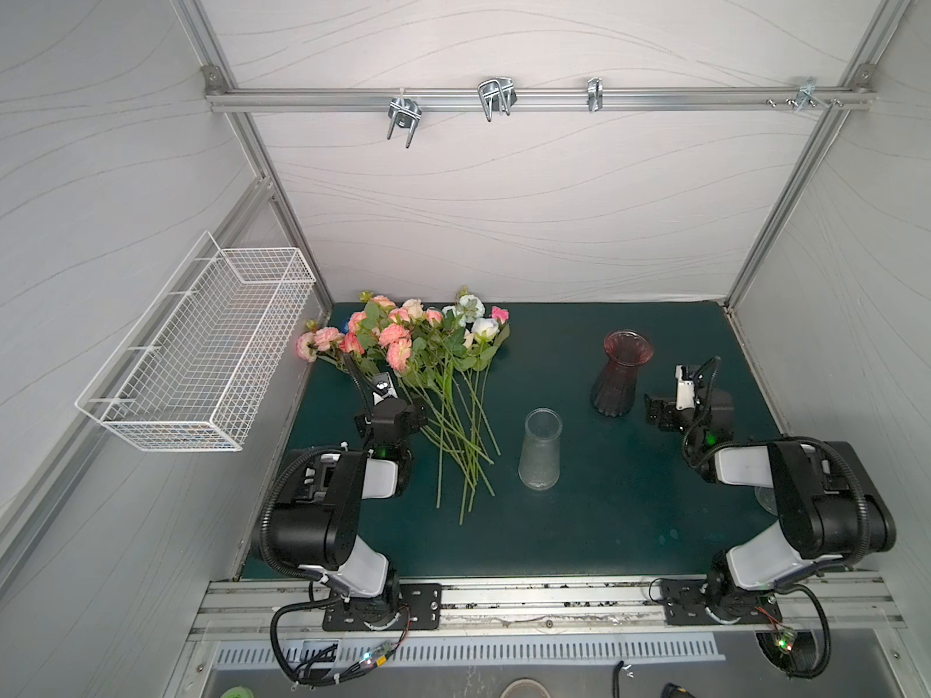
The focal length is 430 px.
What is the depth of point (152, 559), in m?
0.656
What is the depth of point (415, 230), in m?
1.081
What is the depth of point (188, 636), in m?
0.723
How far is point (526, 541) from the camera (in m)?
0.832
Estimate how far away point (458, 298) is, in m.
1.184
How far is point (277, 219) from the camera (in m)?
1.024
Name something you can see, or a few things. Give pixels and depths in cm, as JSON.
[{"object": "red ribbed glass vase", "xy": [615, 398], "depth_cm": 95.0}]
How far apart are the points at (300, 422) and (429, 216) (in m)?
0.589
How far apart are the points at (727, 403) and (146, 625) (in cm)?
98.4
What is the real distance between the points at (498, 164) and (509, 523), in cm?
76.4
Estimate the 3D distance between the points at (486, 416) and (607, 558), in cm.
38.5
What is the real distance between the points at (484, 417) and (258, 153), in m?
0.752
